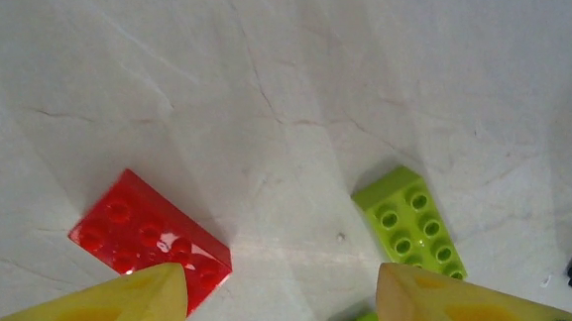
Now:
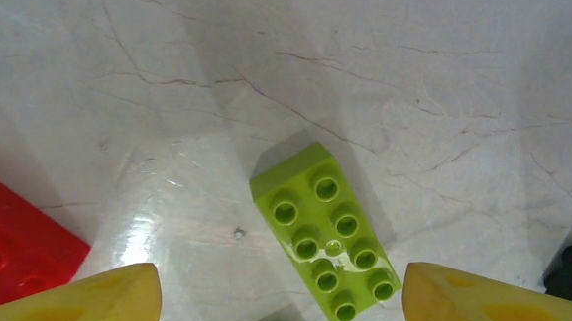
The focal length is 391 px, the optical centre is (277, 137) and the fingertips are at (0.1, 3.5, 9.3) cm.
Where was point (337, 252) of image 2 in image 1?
[423, 249]
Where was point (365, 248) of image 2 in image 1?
[443, 245]
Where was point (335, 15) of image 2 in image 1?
[418, 71]
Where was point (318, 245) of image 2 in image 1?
[411, 243]
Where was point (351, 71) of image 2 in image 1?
[428, 112]
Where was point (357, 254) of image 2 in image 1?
[438, 250]
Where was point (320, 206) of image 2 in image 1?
[412, 214]
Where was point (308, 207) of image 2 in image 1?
[403, 215]
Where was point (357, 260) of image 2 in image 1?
[438, 254]
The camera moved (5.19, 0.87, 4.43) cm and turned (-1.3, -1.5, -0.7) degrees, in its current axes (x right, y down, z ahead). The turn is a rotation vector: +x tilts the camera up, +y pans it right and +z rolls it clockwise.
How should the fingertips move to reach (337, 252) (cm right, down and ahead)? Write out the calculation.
Match in image 1: (423, 249)
Lens distortion: small
With the camera's turn undone = (423, 249) rotated by (1.3, 1.5, 0.7) degrees = (432, 242)
Parallax in x = 432 − 337 = 95 px
Pixels from centre = 432 − 277 = 155 px
Depth = (focal length × move right − pixels from centre × move ahead) / parallax = (391 × 5.19 − 155 × 4.43) / 95 = (2029.29 − 686.65) / 95 = 1342.64 / 95 = 14.1 cm
Right of the camera = (x − centre x) × depth / focal length = (337 − 277) × 14.1 / 391 = 2.2 cm
Down from the camera = (y − centre y) × depth / focal length = (252 − 137) × 14.1 / 391 = 4.1 cm
From the fingertips = (right, down, depth) − fingertips = (2.2, 4.1, 14.1) − (0.1, 3.5, 9.3) = (2.1, 0.6, 4.8) cm
Would closing now pinch that exact spot? no
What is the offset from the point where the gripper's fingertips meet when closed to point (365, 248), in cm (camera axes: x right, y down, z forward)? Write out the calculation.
Match in image 1: (443, 245)
Lens distortion: small
With the camera's turn undone = (443, 245) rotated by (1.3, 1.5, 0.7) degrees = (453, 239)
Parallax in x = 453 − 365 = 88 px
Pixels from centre = 453 − 277 = 176 px
Depth = (focal length × move right − pixels from centre × move ahead) / parallax = (391 × 5.19 − 176 × 4.43) / 88 = (2029.29 − 779.68) / 88 = 1249.61 / 88 = 14.2 cm
Right of the camera = (x − centre x) × depth / focal length = (365 − 277) × 14.2 / 391 = 3.2 cm
Down from the camera = (y − centre y) × depth / focal length = (248 − 137) × 14.2 / 391 = 4.0 cm
From the fingertips = (right, down, depth) − fingertips = (3.2, 4.0, 14.2) − (0.1, 3.5, 9.3) = (3.1, 0.5, 4.9) cm
Would closing now pinch that exact spot? no
